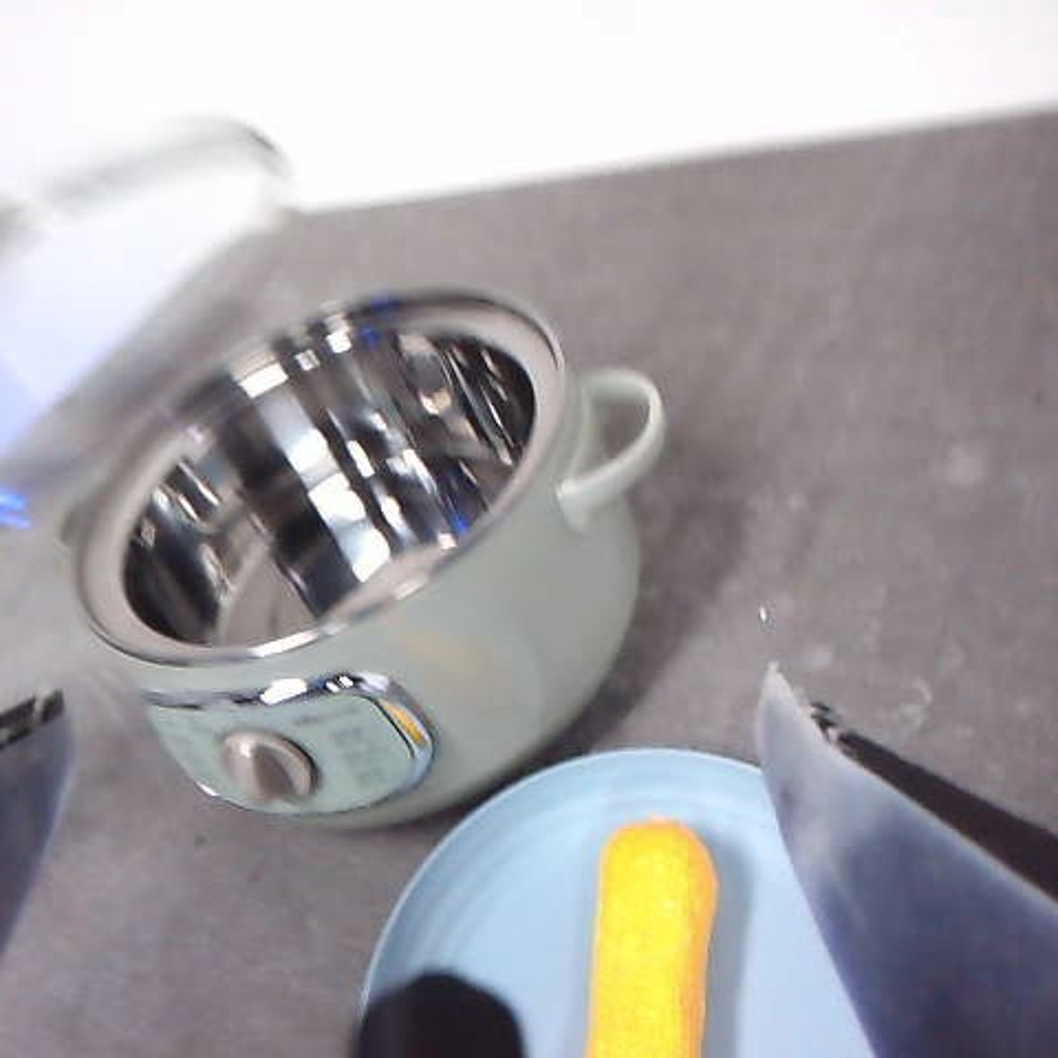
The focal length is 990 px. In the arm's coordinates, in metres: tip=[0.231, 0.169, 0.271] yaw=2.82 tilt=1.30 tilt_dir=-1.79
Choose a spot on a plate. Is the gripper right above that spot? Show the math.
Plate: at (497, 913)
Going straight down, the gripper lands: below the image
Error right in the image ≈ -0.056 m
Error up in the image ≈ 0.126 m
Image right, in the arm's axes = (cos(yaw), sin(yaw)) = (cos(2.82), sin(2.82)) = (-0.949, 0.316)
Image up, in the arm's axes = (-sin(yaw), cos(yaw)) = (-0.316, -0.949)
Move = error right * image right + error up * image up = -0.056 * (-0.949, 0.316) + 0.126 * (-0.316, -0.949) = (0.013, -0.137) m
Goal = tip + move = (0.231, 0.169) + (0.013, -0.137) = (0.244, 0.032) m
Distance to move = sqrt(0.013^2 + (-0.137)^2) = 0.138 m
Lined up (within 0.02 m)? 0.138 >= 0.02, so no
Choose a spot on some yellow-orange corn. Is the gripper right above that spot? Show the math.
Yellow-orange corn: at (657, 891)
Going straight down, the gripper lands: below the image
Error right in the image ≈ 0.010 m
Error up in the image ≈ 0.101 m
Image right, in the arm's axes = (cos(yaw), sin(yaw)) = (cos(2.82), sin(2.82)) = (-0.949, 0.316)
Image up, in the arm's axes = (-sin(yaw), cos(yaw)) = (-0.316, -0.949)
Move = error right * image right + error up * image up = 0.010 * (-0.949, 0.316) + 0.101 * (-0.316, -0.949) = (-0.041, -0.093) m
Goal = tip + move = (0.231, 0.169) + (-0.041, -0.093) = (0.190, 0.076) m
Distance to move = sqrt((-0.041)^2 + (-0.093)^2) = 0.102 m
Lined up (within 0.02 m)? 0.102 >= 0.02, so no
